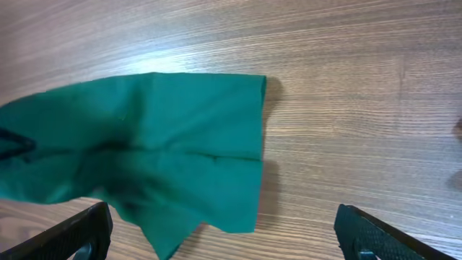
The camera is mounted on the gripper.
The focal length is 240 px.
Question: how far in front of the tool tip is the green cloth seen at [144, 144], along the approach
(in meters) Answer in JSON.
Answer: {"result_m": 0.303}

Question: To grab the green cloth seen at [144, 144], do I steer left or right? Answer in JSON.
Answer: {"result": "left"}

